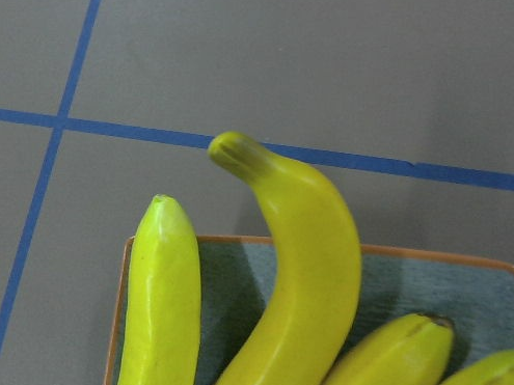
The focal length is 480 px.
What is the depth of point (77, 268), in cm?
36.2
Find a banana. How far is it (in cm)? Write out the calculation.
Position in the image: (161, 345)
Opposite edges: (127, 308), (200, 320)
Apparent size = √((200 − 127)² + (320 − 308)²) = 74 px
Physical size ≈ 4.0 cm
Depth = focal length × physical size ÷ apparent size = 480 × 4.0 ÷ 74 = 25.9 cm
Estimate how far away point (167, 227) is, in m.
0.25
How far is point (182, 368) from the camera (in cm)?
24.9
